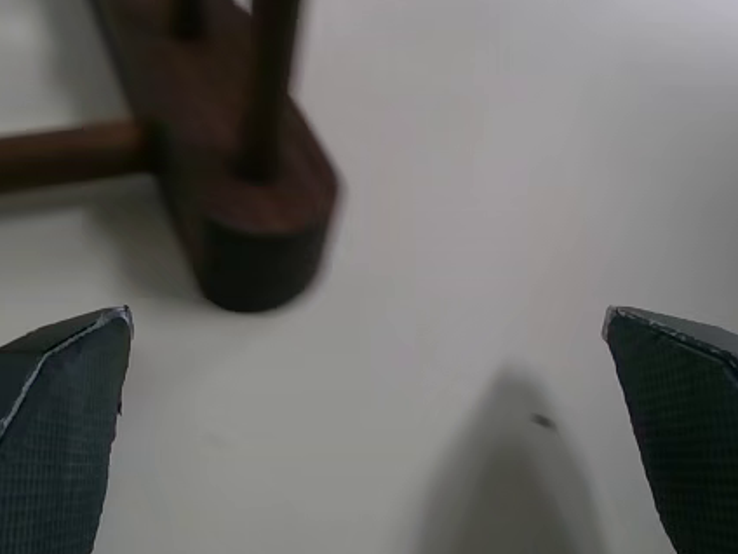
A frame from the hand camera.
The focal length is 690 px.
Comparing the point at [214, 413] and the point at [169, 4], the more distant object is the point at [169, 4].
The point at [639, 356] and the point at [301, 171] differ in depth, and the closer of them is the point at [639, 356].
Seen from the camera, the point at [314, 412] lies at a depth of 0.111 metres.
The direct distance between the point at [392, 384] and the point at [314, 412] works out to 0.015 metres.
